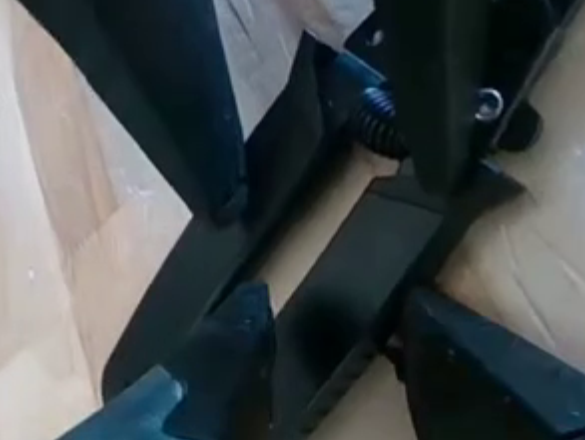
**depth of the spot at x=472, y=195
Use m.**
0.094

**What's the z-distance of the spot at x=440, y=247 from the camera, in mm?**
96

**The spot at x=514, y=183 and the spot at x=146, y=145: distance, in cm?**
6.3

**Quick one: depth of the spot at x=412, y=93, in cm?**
9.4

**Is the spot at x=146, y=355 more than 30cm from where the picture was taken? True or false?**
false

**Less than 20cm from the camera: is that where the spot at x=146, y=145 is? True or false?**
true

